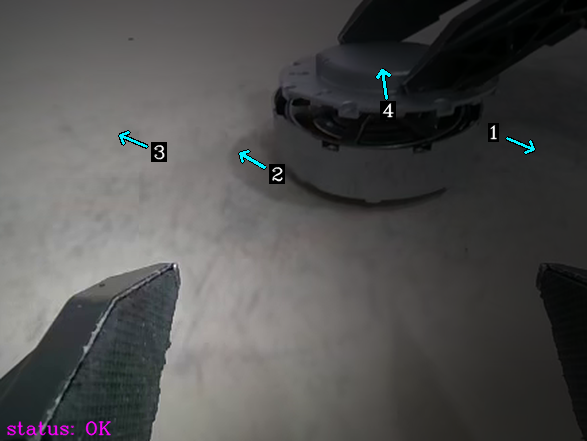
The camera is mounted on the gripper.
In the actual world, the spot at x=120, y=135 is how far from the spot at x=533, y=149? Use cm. 20.1cm
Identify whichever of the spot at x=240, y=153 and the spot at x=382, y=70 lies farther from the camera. The spot at x=240, y=153
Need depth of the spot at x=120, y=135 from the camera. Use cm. 26.7cm
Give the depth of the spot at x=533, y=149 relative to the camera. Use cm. 25.0cm
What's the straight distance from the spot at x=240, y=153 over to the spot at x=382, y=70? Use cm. 8.1cm
